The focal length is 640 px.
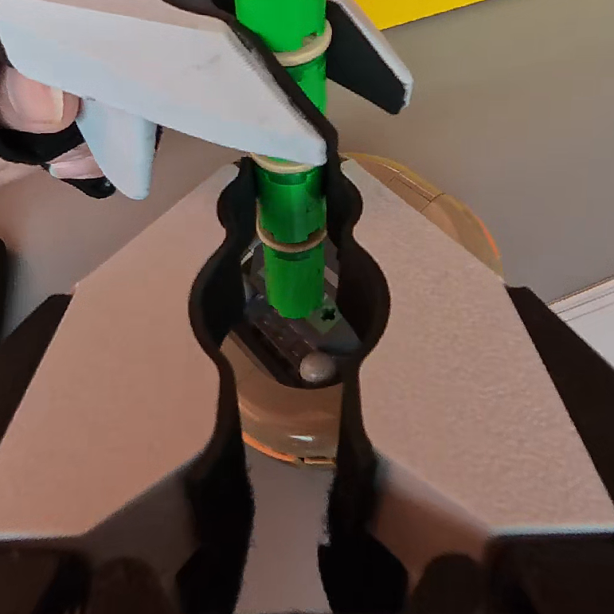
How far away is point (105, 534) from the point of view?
67mm

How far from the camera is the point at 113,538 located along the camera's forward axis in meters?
0.068

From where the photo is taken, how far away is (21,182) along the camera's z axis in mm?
341

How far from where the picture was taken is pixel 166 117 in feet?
0.360

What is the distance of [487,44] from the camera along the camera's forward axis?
288 mm
